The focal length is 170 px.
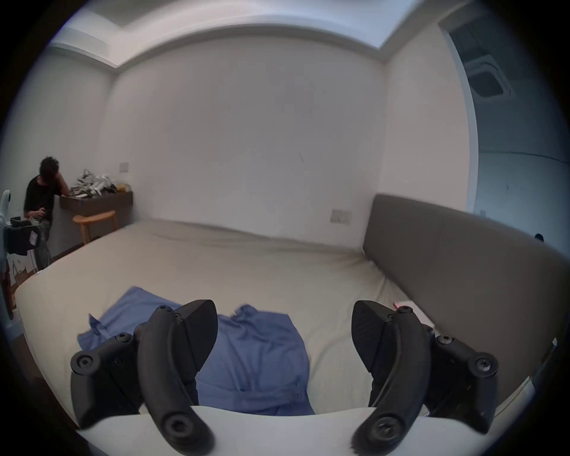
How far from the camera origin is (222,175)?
122.0 centimetres

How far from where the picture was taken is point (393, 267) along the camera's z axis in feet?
2.952

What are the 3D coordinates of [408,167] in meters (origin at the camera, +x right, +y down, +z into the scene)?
(0.831, -0.407, 0.892)

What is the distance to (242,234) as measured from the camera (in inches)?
50.89

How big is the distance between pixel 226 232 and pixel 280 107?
3.515ft

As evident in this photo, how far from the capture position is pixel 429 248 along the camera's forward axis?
2.059ft

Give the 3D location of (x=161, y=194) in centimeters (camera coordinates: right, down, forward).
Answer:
(-111.8, -30.5, 124.4)

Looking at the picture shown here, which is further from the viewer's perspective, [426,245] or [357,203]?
[357,203]

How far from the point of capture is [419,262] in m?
0.687

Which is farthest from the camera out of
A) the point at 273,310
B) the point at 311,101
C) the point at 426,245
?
the point at 311,101

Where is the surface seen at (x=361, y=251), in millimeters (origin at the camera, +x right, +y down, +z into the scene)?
(652, 196, 1338)

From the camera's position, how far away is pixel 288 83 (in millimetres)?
1023

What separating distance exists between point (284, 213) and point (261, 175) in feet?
1.109

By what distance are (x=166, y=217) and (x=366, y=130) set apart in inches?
74.69

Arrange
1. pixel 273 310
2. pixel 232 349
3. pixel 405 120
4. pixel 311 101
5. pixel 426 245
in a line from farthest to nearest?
pixel 311 101 → pixel 405 120 → pixel 426 245 → pixel 273 310 → pixel 232 349

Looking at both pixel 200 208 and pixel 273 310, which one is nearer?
pixel 273 310

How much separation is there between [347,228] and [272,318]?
1.041 m

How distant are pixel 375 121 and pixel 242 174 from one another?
1.198m

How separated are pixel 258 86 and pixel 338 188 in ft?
3.475

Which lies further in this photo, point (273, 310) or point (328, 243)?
point (328, 243)

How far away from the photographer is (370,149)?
1171 mm

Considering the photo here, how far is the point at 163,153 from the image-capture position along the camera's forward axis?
1146 mm

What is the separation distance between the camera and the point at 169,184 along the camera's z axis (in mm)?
1223
